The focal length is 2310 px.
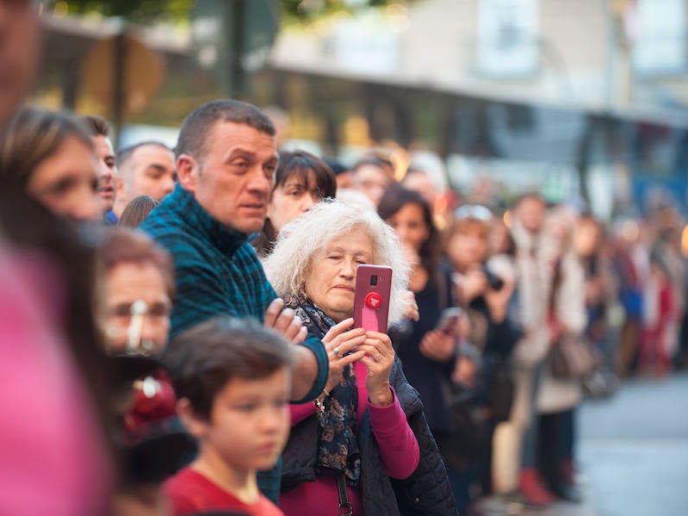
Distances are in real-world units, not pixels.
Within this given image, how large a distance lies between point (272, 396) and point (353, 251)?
3.32m

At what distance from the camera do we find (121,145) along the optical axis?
65.2 ft

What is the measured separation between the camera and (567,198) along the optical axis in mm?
35829

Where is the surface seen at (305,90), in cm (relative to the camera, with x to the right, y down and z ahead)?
(-44, -192, 2636)

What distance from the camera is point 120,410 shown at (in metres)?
2.61

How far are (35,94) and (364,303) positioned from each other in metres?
4.01

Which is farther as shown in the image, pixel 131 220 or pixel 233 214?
pixel 131 220

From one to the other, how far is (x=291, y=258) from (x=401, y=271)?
0.63 m

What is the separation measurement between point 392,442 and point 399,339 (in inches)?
138

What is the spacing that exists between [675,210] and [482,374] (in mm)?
22965

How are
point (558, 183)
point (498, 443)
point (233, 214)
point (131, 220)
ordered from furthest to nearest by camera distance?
point (558, 183) → point (498, 443) → point (131, 220) → point (233, 214)

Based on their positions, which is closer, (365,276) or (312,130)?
(365,276)

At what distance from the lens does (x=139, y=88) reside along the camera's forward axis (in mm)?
18196

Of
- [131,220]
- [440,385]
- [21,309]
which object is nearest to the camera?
[21,309]

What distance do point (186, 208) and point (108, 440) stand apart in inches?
130

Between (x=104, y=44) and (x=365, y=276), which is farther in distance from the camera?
(x=104, y=44)

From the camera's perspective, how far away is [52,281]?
6.84 ft

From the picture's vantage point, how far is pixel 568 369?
17.1 meters

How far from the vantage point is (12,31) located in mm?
2057

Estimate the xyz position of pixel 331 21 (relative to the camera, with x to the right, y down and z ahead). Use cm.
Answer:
(-18, -334, 3259)

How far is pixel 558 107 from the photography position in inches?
1414

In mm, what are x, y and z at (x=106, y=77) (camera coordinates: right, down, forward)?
(-1886, -1428, 18288)

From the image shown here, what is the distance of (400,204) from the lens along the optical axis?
35.7ft
